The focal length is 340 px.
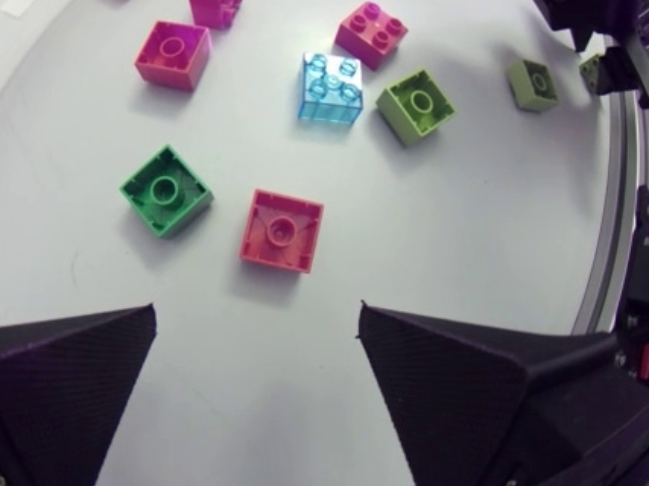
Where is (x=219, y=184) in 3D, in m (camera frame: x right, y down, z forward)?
(-0.053, -0.030, 0.167)

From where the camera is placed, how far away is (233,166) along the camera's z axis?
169 millimetres

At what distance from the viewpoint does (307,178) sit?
17.7 cm

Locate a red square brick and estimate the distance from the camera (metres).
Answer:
(281, 230), 0.160 metres

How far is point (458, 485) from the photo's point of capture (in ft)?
0.180

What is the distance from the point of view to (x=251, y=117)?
0.566 feet

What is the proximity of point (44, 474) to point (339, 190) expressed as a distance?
0.558ft

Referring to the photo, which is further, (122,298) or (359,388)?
(359,388)

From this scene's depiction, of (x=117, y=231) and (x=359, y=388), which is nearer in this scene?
(x=117, y=231)

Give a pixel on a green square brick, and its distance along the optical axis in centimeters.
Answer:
(166, 187), 14.9 centimeters

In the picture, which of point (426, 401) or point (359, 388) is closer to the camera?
point (426, 401)

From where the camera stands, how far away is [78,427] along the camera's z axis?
52 millimetres

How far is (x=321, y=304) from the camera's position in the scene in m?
0.174

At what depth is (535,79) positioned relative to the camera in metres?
0.199

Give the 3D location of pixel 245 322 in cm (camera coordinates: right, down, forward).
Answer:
(-3.8, 4.0, 16.6)

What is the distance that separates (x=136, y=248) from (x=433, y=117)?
0.582 ft

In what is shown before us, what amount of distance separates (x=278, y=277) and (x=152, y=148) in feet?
0.314

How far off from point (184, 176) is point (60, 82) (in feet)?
0.377

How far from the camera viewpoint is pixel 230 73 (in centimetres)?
17.2
